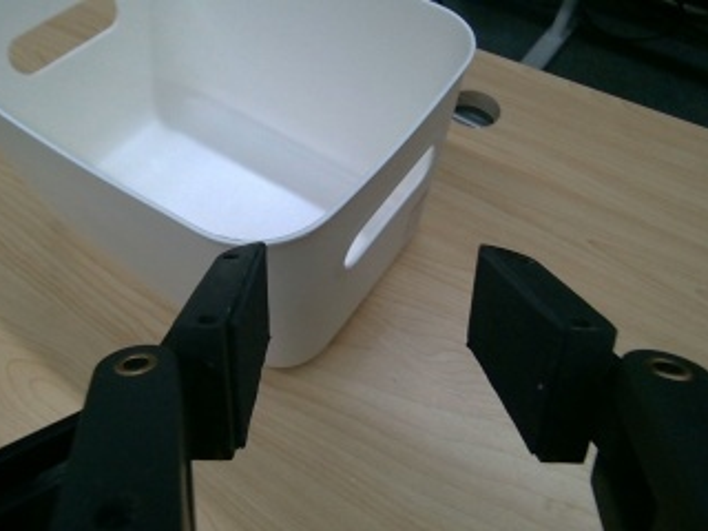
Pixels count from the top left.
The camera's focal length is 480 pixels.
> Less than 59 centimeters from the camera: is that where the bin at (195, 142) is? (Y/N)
Y
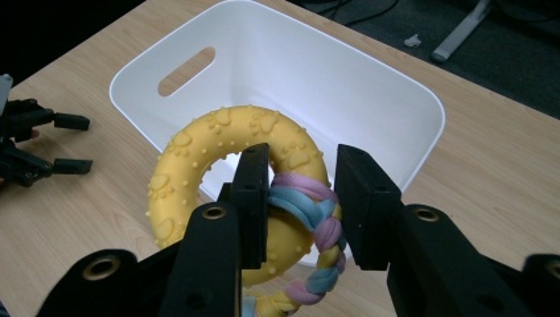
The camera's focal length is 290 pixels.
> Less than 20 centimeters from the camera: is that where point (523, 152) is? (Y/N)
N
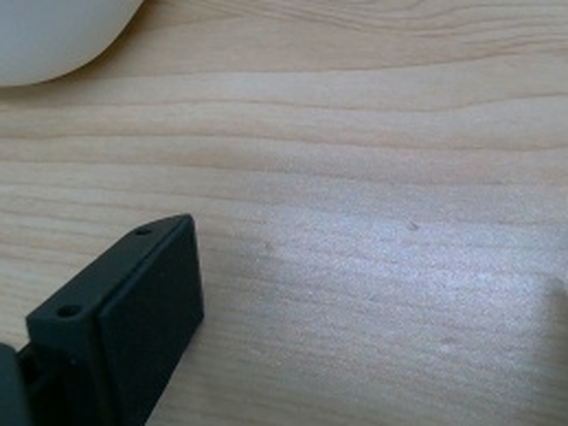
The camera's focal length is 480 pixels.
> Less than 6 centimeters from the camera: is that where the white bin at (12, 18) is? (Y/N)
N
